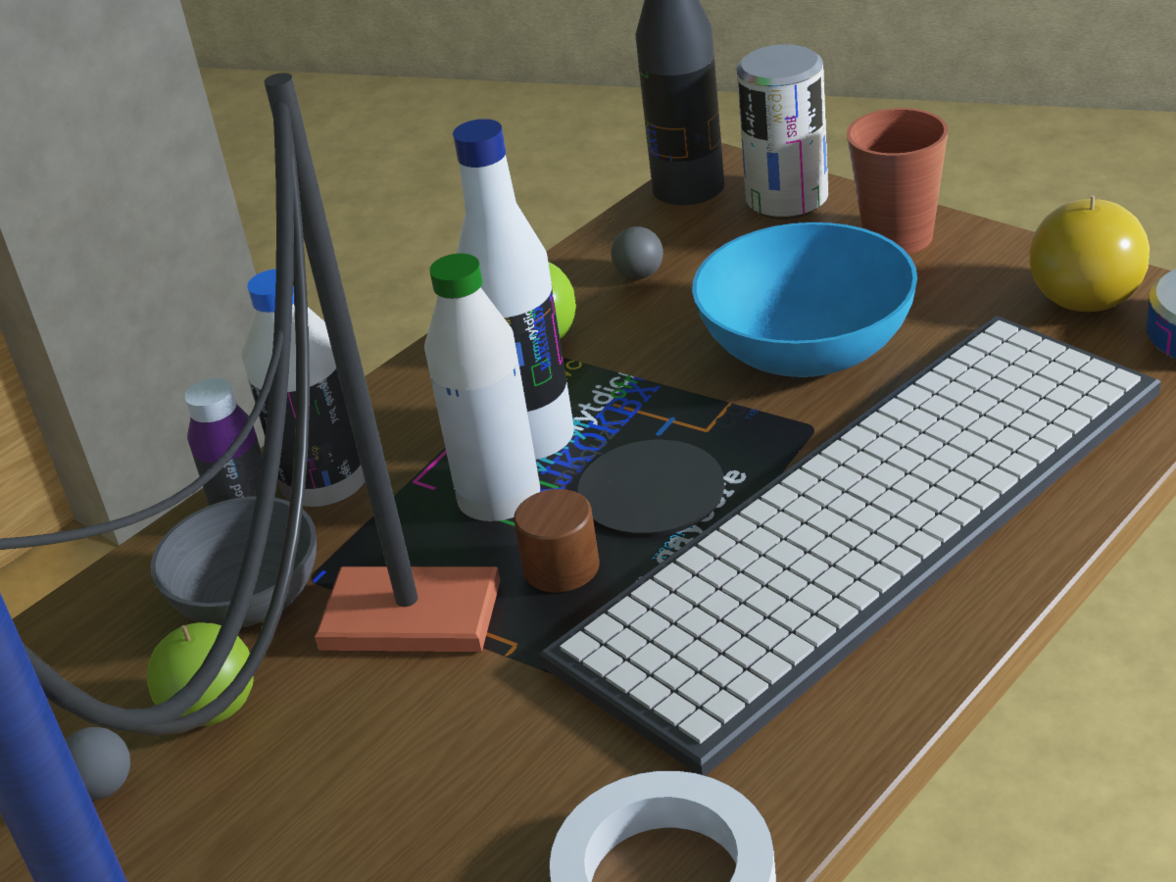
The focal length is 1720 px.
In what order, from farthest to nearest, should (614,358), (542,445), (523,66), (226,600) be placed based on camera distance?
1. (523,66)
2. (614,358)
3. (542,445)
4. (226,600)

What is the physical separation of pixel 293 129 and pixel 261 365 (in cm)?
26.9

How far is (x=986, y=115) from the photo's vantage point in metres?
3.41

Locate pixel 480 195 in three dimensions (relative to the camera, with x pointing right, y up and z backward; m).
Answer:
(-0.065, 0.150, -1.052)

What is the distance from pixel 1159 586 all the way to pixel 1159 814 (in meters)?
0.40

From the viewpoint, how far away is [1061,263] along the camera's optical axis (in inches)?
46.34

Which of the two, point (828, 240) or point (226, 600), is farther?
point (828, 240)

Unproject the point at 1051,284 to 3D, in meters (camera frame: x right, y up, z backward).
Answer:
(0.320, 0.108, -1.191)

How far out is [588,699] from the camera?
971 mm

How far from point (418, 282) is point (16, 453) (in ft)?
2.80

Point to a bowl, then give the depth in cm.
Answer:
[217, 558], 109.3 cm

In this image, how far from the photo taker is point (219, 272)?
2.61 meters

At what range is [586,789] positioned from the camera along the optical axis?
0.92m

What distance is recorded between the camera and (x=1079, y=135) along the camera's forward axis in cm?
330.3

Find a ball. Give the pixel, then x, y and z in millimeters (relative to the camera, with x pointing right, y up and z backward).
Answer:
[100,759], at (-265, -173, -936)

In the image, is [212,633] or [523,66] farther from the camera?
[523,66]

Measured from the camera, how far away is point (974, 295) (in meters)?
1.25

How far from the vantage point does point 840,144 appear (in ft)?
11.12

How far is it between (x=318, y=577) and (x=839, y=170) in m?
2.39
